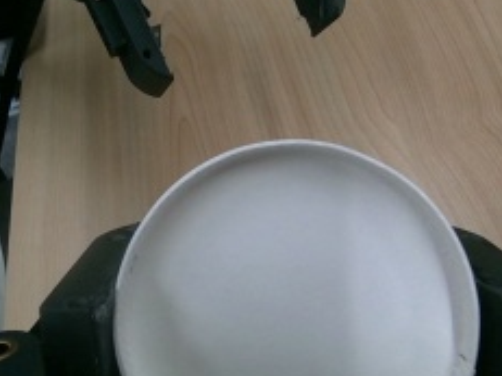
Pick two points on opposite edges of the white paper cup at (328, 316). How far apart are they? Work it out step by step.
Actual size ≈ 5.7 cm
Edge pixels: (116, 316), (477, 316)
Size in the image = 477 − 116 = 361 px
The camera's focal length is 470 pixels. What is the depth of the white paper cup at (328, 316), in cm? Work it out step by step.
Depth = focal length × actual size ÷ size in the image = 470 × 5.7 ÷ 361 = 7.4 cm
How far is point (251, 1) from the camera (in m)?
0.369
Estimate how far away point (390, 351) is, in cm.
7.7
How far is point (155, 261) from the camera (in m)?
0.080
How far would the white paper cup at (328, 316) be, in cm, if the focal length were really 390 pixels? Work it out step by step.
Depth = focal length × actual size ÷ size in the image = 390 × 5.7 ÷ 361 = 6.2 cm
